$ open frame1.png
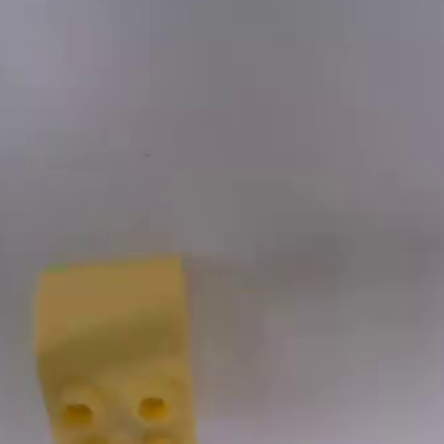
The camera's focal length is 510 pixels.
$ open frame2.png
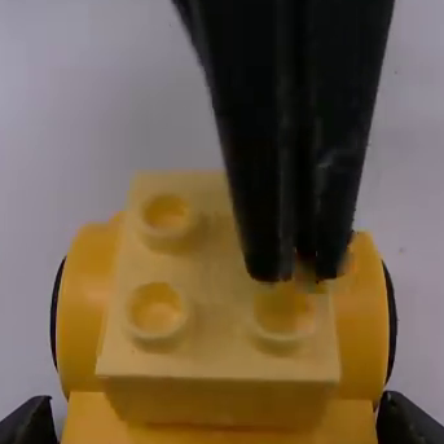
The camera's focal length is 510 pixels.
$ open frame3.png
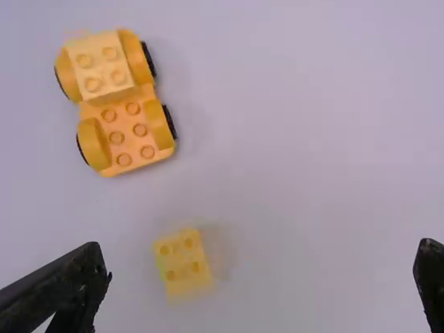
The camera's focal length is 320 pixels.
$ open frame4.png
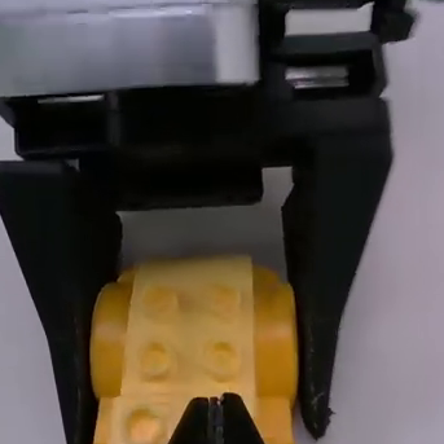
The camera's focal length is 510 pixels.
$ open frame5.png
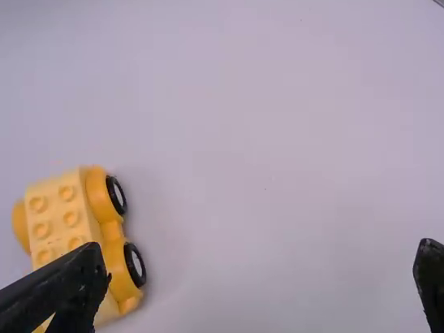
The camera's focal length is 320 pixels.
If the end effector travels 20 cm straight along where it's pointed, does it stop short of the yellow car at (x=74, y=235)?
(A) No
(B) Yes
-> (A) No
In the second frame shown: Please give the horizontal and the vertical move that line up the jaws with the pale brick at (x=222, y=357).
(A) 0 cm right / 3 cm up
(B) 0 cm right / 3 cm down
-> (A) 0 cm right / 3 cm up
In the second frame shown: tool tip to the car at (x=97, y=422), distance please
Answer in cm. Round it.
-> 2 cm
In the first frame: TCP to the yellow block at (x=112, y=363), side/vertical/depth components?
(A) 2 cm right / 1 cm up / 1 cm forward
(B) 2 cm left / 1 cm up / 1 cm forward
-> (B) 2 cm left / 1 cm up / 1 cm forward
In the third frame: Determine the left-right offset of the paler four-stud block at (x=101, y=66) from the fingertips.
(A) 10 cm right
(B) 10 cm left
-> (B) 10 cm left
